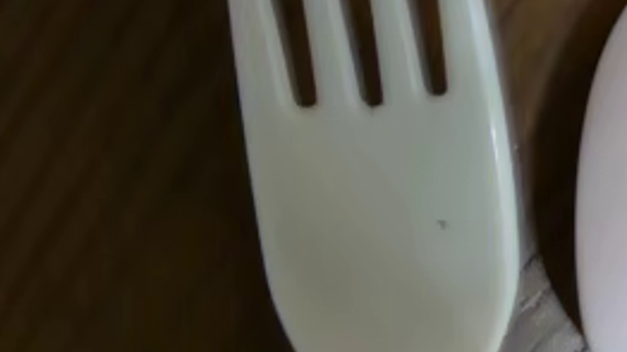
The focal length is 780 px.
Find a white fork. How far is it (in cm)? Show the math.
Position in the image: (381, 180)
Edge pixels: (269, 278), (518, 244)
Size in pixels = sqrt((518 - 269)^2 + (278 - 244)^2) = 251 px
Real size ≈ 2.6 cm
Depth = focal length * real size / size in pixels = 780 * 2.6 / 251 = 8.1 cm
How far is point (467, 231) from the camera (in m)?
0.078
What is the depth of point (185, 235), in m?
0.083
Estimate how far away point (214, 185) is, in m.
0.081
